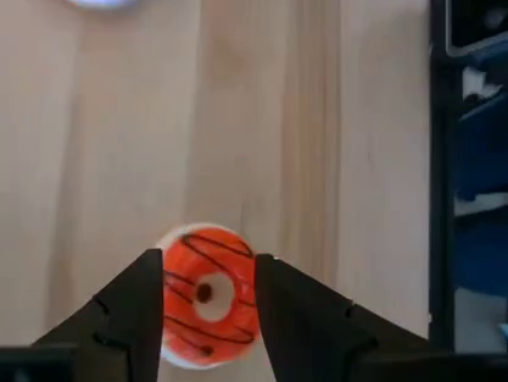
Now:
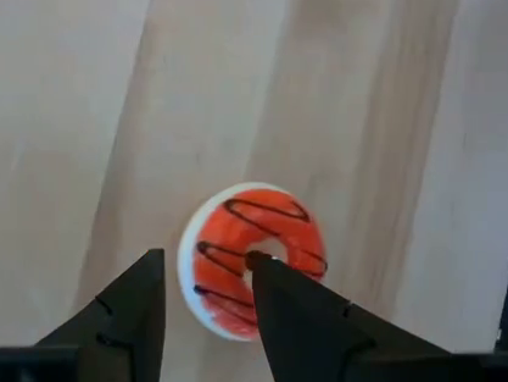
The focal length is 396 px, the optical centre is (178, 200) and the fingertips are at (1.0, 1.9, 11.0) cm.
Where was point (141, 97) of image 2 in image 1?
[76, 163]
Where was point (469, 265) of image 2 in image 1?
[393, 261]
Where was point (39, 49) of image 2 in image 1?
out of view
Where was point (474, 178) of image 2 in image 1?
[382, 182]
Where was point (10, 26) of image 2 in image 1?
out of view
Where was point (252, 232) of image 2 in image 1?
[205, 264]
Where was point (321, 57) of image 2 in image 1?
[232, 104]
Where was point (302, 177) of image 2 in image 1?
[233, 211]
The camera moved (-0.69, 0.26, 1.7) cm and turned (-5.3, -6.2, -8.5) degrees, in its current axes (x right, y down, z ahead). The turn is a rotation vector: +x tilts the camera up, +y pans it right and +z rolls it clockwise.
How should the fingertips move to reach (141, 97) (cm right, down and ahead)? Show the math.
Same point in image 1: (76, 163)
Lens distortion: small, but there's too little parallax to triangulate reliably
Depth by eye ≈ 15.2 cm
Right of the camera = (x − centre x) × depth / focal length = (141 − 178) × 15.2 / 396 = -1.4 cm
Down from the camera = (y − centre y) × depth / focal length = (97 − 200) × 15.2 / 396 = -4.0 cm
Offset = (right, down, depth) − fingertips = (-1.4, -4.0, 15.2) − (1.0, 1.9, 11.0) = (-2.4, -5.9, 4.2) cm
Is that point where the fingertips would close? no
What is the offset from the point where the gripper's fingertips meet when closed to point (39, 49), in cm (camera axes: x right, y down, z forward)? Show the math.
Same point in image 1: out of view, so can't triangulate
Depth by eye ≈ 13.8 cm
Right of the camera = (x − centre x) × depth / focal length = (39 − 178) × 13.8 / 396 = -4.8 cm
Down from the camera = (y − centre y) × depth / focal length = (49 − 200) × 13.8 / 396 = -5.3 cm
Offset = (right, down, depth) − fingertips = (-4.8, -5.3, 13.8) − (1.0, 1.9, 11.0) = (-5.8, -7.2, 2.8) cm
Is that point where the fingertips would close? no
